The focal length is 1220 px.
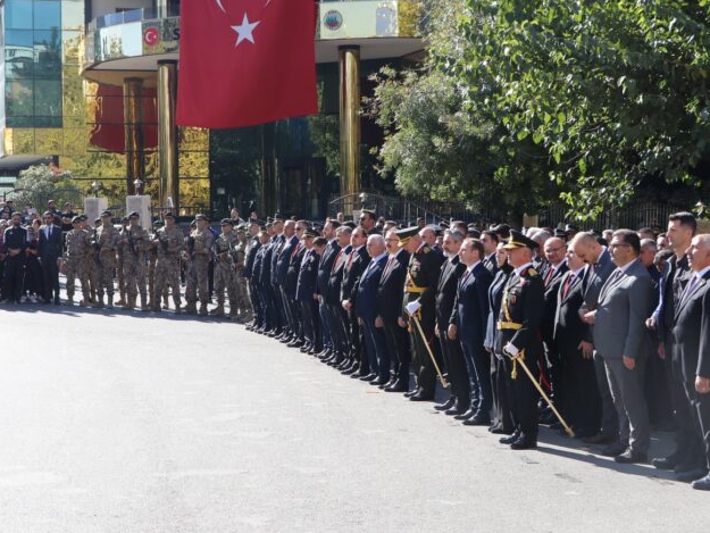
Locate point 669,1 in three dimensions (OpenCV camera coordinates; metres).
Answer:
(3.20, -2.70, 12.58)

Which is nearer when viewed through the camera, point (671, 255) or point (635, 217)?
point (671, 255)

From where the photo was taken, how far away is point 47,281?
83.0 feet

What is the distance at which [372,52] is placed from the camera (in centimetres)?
4153

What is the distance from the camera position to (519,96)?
48.7 ft

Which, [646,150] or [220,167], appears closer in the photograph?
[646,150]

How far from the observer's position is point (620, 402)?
33.4 feet

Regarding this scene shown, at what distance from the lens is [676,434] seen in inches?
389

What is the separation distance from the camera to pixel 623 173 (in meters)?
14.7

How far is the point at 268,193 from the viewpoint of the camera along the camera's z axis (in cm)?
4710

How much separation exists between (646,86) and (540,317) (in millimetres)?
4080

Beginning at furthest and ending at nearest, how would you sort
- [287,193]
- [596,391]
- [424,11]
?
[287,193], [424,11], [596,391]

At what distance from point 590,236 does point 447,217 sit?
51.6 feet

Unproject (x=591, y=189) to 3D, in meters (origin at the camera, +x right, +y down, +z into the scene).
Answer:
(2.91, -0.96, 15.21)

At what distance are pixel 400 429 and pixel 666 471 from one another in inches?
99.8

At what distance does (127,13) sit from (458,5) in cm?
1953

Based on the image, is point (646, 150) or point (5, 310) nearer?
point (646, 150)

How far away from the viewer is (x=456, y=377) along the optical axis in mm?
12011

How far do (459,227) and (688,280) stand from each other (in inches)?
144

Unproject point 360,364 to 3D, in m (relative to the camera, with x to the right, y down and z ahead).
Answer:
(0.07, 1.21, 15.13)

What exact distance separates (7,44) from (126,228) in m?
30.6

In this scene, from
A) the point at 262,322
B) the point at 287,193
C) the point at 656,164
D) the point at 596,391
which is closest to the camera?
the point at 596,391

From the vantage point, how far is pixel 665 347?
1014 centimetres
